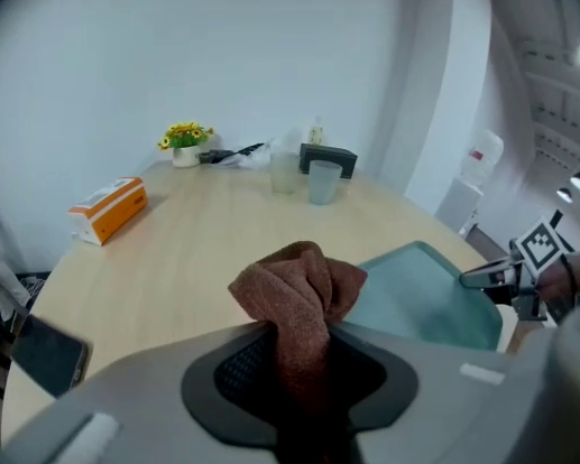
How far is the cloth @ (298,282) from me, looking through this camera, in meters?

That's 0.103 m.

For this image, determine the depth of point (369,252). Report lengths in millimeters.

I'd say 288 mm.

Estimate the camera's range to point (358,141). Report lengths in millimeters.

Its depth is about 893 mm.

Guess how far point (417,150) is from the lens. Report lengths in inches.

About 30.4 in.

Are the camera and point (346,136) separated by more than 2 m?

No

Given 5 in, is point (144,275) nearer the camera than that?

No

